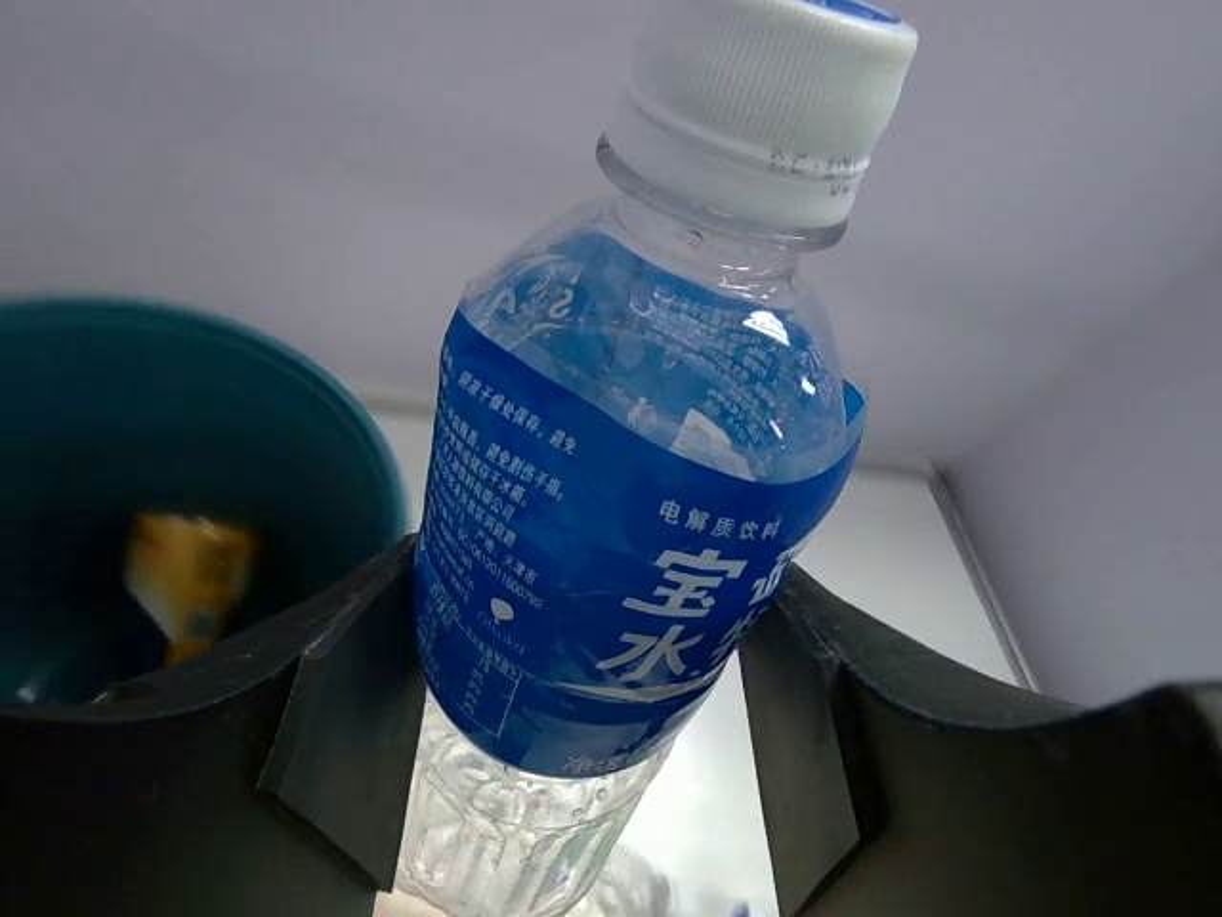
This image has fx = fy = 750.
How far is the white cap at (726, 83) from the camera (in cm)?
8.7
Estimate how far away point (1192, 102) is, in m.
0.597
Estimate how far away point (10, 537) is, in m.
0.392
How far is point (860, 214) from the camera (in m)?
0.639
